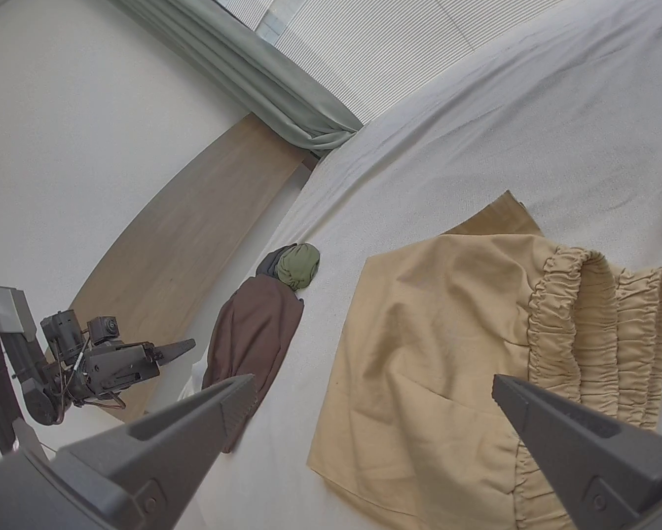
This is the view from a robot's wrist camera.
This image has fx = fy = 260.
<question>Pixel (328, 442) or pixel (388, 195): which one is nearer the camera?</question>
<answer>Pixel (328, 442)</answer>
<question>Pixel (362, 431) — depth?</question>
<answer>Roughly 15.6cm</answer>
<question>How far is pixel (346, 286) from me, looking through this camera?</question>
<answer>Roughly 38.8cm</answer>
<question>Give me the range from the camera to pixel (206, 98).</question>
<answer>Roughly 113.8cm</answer>
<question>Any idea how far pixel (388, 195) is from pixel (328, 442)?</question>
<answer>Roughly 39.8cm</answer>
